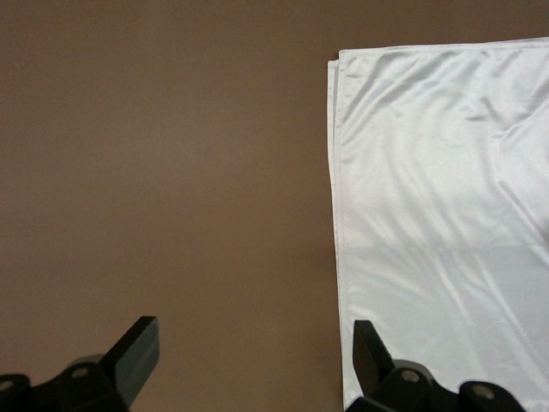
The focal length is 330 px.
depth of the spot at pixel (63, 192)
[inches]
23.5 in
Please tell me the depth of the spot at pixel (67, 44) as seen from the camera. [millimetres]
567 mm
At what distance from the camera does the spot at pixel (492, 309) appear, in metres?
0.598 m
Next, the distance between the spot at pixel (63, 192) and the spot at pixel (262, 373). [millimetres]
498 mm
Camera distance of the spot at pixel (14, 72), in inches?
22.6 in
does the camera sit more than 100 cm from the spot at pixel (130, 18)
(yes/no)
no
